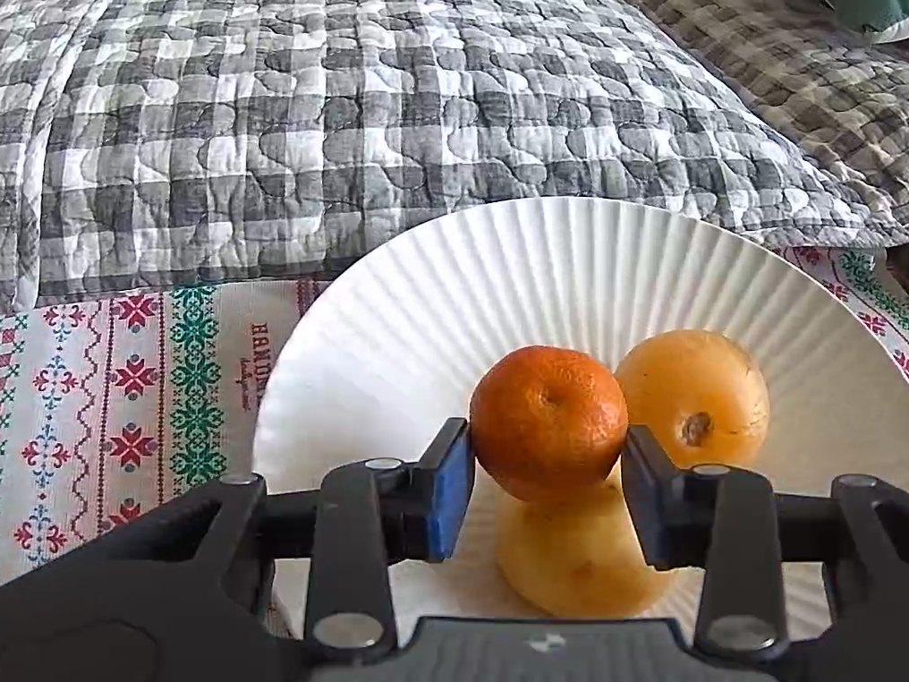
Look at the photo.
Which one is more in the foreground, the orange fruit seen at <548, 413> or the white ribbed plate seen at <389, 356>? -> The orange fruit, I think.
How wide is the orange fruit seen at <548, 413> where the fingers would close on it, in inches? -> roughly 1.3 inches
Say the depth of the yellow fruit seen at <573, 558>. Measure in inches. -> Somewhere near 6.1 inches.
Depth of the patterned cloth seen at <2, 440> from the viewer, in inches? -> About 6.5 inches from the camera.
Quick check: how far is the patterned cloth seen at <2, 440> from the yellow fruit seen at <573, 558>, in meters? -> I get 0.193 meters.
